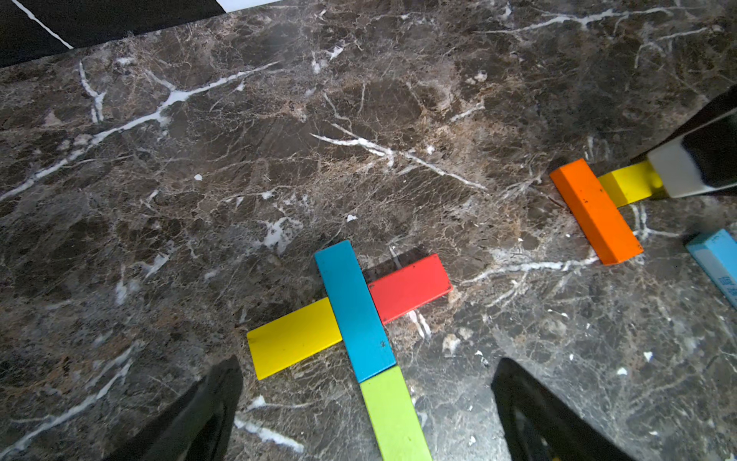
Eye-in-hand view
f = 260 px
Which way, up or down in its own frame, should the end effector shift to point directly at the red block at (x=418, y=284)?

Down

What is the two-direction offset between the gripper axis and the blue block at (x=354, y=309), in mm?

Left by 6 millimetres, down by 48 millimetres

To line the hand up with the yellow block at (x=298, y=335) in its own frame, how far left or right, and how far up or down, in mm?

Left by 44 millimetres, down by 57 millimetres

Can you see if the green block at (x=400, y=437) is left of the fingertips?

Nope

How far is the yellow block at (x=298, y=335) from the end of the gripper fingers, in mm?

97 millimetres

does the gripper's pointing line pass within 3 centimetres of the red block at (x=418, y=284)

Nope

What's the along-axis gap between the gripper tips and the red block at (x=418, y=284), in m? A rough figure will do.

0.09 metres

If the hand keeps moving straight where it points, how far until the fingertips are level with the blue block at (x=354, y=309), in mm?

77 millimetres

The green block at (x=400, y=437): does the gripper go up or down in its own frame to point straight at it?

Down

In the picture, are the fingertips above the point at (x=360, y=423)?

Yep

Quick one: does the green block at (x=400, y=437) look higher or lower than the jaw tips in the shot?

Lower

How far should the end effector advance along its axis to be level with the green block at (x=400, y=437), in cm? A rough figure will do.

3 centimetres

